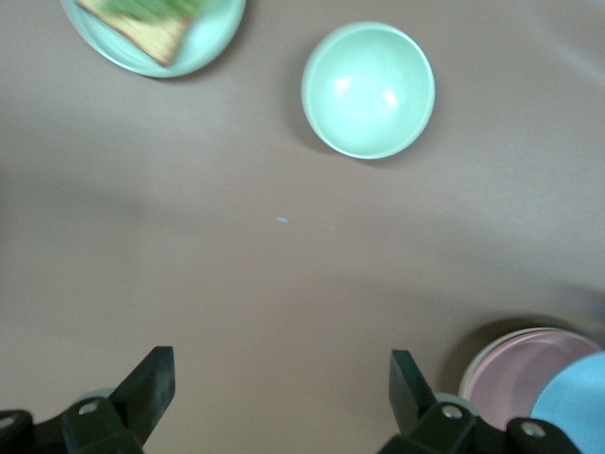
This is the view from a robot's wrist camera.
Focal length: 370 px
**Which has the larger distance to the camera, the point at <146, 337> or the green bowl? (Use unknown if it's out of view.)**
I think the point at <146, 337>.

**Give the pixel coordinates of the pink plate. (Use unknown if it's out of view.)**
<525, 379>

